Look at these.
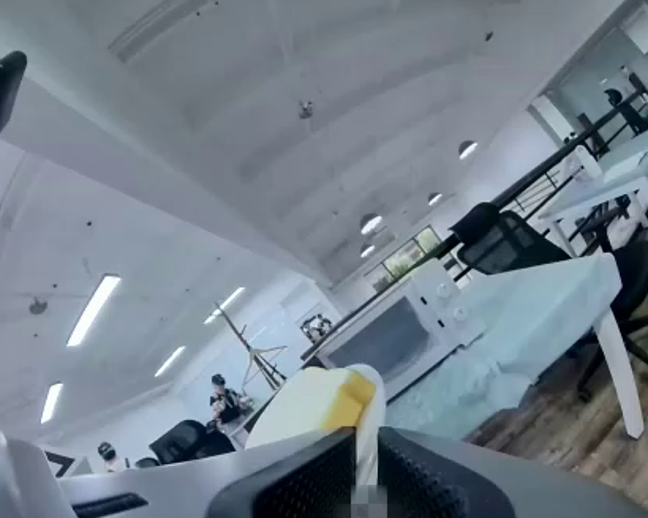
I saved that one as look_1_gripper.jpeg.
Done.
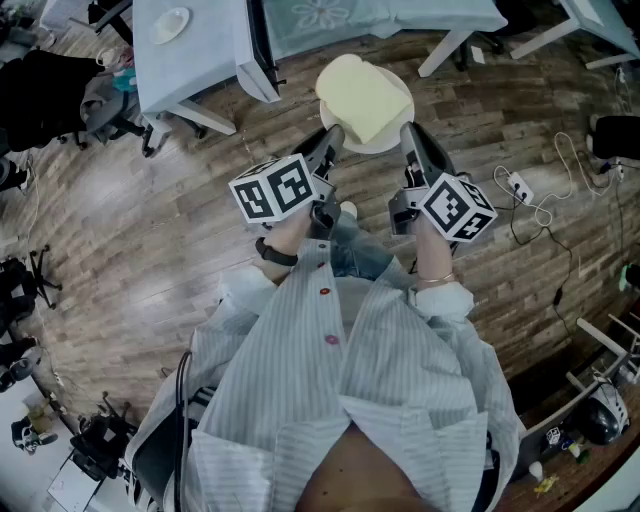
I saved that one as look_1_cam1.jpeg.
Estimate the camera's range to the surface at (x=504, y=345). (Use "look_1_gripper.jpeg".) 40.1 cm
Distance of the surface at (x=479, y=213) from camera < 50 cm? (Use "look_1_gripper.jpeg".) no
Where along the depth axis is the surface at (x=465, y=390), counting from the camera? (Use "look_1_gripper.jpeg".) 38.1 cm
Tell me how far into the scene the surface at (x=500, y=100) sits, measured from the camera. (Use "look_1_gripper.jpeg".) 402.7 cm
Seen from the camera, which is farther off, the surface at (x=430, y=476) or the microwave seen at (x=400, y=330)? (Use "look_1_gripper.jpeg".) the microwave seen at (x=400, y=330)
